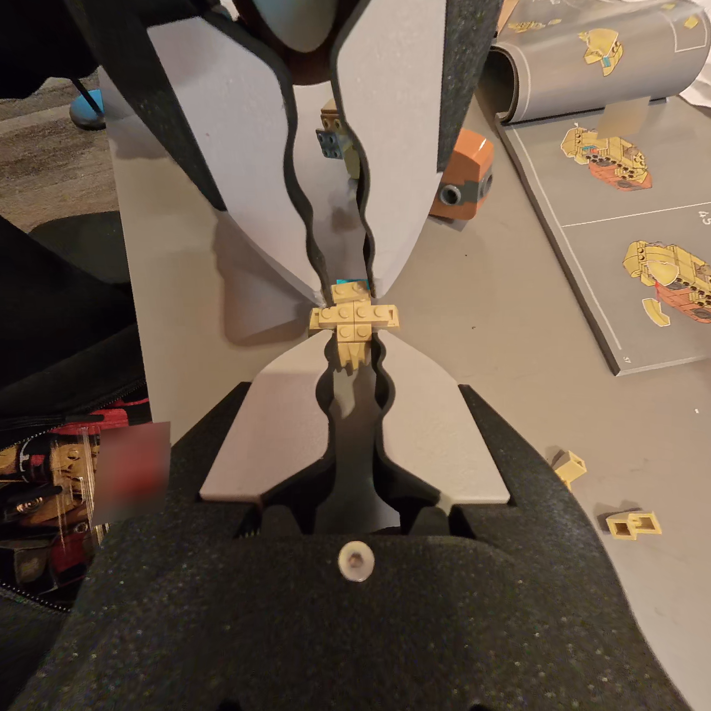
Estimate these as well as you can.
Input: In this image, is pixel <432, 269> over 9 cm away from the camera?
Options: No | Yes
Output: Yes
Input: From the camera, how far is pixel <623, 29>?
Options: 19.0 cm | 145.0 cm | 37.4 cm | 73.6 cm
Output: 19.0 cm
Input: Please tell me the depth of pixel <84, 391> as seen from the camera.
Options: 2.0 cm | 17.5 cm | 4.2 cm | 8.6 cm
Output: 17.5 cm
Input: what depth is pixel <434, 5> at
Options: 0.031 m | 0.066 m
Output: 0.066 m
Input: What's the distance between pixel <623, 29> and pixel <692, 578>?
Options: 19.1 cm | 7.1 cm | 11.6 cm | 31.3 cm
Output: 31.3 cm
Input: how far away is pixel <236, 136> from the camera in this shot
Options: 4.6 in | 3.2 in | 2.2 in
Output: 3.2 in
